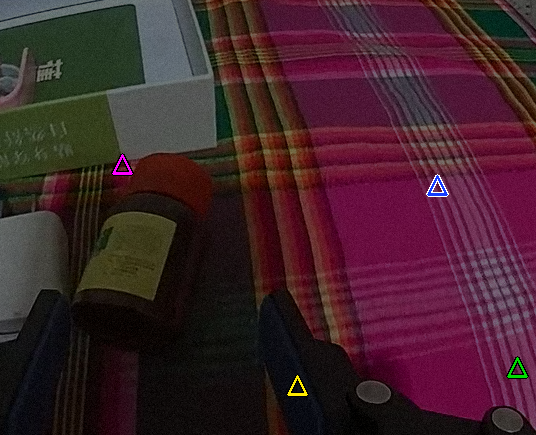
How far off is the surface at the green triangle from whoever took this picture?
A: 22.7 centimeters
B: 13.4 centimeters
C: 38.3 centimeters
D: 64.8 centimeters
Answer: B: 13.4 centimeters
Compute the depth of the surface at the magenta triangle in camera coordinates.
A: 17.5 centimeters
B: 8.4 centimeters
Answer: A: 17.5 centimeters
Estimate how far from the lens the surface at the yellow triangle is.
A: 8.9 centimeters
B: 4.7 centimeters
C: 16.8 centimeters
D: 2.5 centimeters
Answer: A: 8.9 centimeters
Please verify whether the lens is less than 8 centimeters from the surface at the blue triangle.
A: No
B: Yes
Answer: A: No
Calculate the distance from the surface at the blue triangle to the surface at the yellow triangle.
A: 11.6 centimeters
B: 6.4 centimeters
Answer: A: 11.6 centimeters
